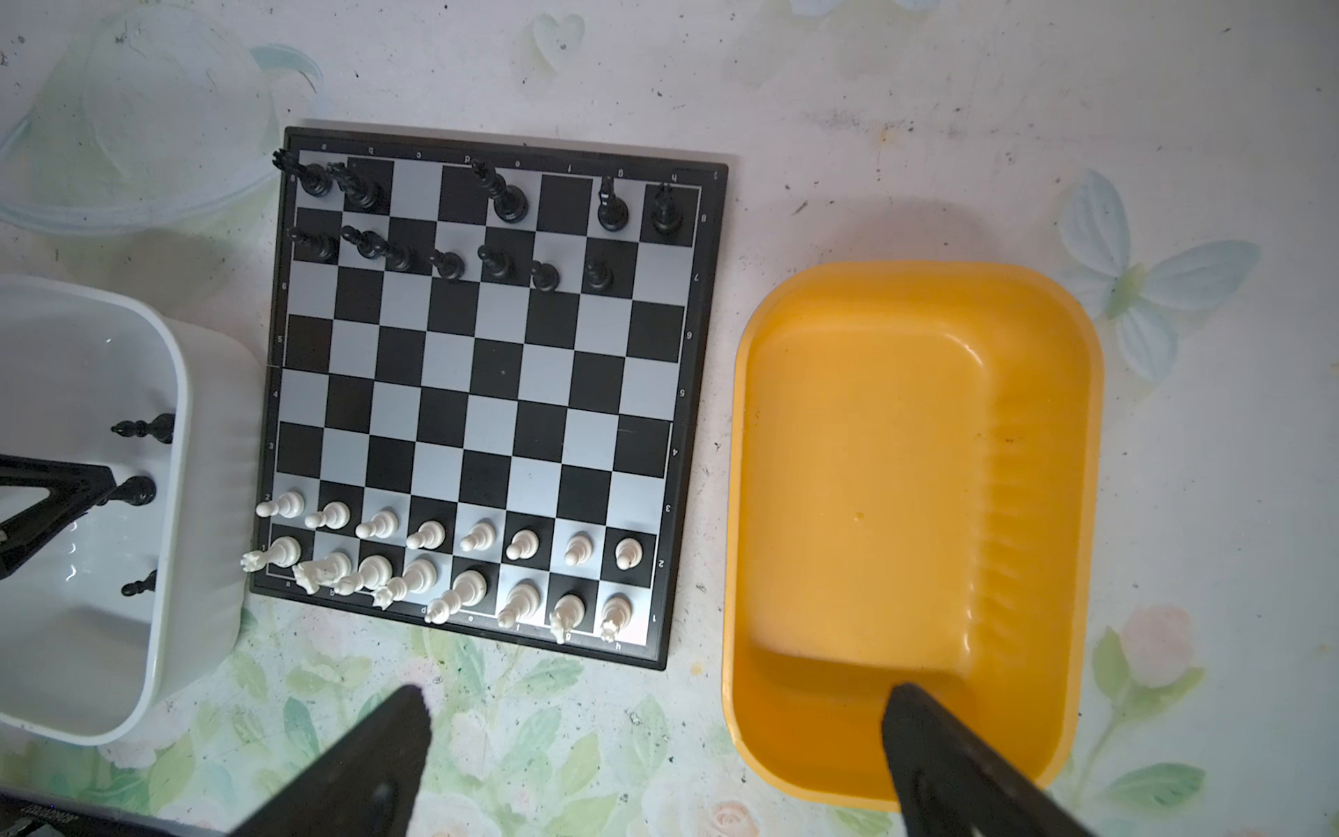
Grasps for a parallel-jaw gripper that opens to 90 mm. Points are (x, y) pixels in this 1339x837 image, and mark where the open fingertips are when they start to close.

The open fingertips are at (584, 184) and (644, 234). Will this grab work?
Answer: Yes

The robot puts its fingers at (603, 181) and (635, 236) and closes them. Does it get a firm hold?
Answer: Yes

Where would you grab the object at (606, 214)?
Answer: [[592, 233], [636, 195]]

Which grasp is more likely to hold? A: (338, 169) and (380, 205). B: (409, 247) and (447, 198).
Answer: A

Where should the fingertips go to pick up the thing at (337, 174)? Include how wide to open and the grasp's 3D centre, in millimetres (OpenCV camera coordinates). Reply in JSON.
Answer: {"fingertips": [[339, 212], [378, 165]], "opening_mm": 36, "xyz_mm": [-182, -145, 287]}

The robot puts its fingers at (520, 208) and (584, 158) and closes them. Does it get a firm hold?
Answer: No

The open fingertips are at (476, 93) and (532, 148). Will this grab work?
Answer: No

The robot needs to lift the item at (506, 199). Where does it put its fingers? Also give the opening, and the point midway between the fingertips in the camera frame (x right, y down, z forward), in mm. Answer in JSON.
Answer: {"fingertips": [[471, 234], [542, 157]], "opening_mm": 58, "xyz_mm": [-86, -131, 268]}

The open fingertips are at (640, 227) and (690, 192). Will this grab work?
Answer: Yes

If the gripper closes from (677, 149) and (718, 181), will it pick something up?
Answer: No

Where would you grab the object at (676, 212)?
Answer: [[646, 204], [688, 222]]

